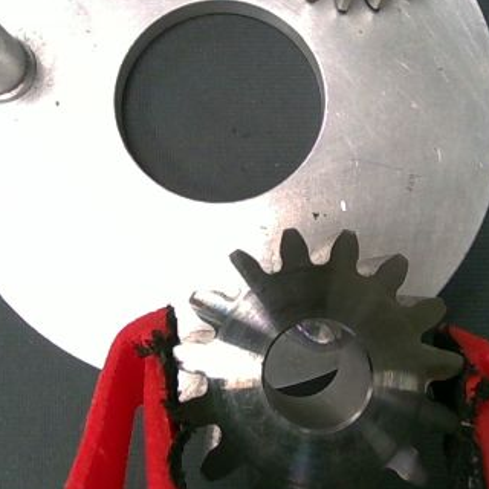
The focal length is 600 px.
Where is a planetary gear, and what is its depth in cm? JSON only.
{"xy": [307, 373], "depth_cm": 12.2}
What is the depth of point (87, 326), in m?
0.131
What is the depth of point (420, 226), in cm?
13.3
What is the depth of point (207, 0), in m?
0.140
